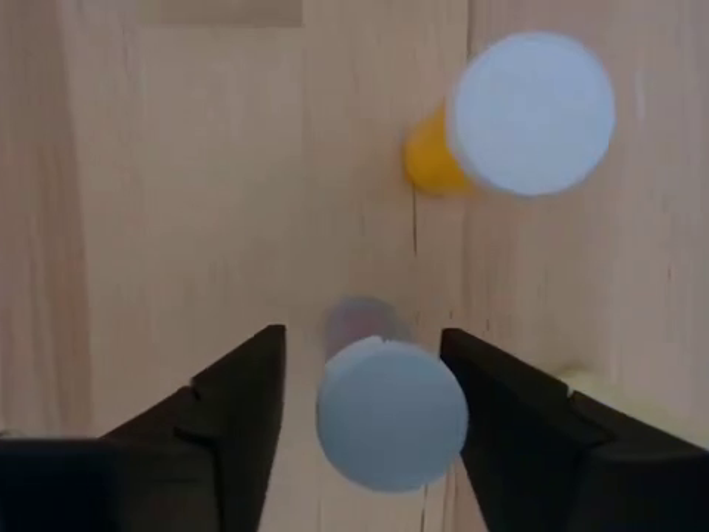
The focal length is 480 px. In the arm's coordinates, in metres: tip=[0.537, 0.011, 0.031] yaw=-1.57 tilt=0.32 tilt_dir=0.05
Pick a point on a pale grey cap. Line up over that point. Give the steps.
Pale grey cap: at (392, 414)
Where the gripper would land: (372, 353)
Gap right in the picture ≈ 0.001 m
Gap up in the picture ≈ -0.003 m
Picture right, in the arm's axes = (cos(yaw), sin(yaw)) = (cos(-1.57), sin(-1.57)) = (0.001, -1.000)
Picture up, in the arm's axes = (-sin(yaw), cos(yaw)) = (1.000, 0.001)
Move = gap right × picture right + gap up × picture up = 0.001 × (0.001, -1.000) + (-0.003) × (1.000, 0.001) = (-0.003, -0.001) m
New position = tip + move = (0.537, 0.011) + (-0.003, -0.001) = (0.534, 0.010) m
Distance to move = √((-0.003)² + (-0.001)²) = 0.003 m
Lined up already (within 0.02 m)? 0.003 < 0.02, so yes
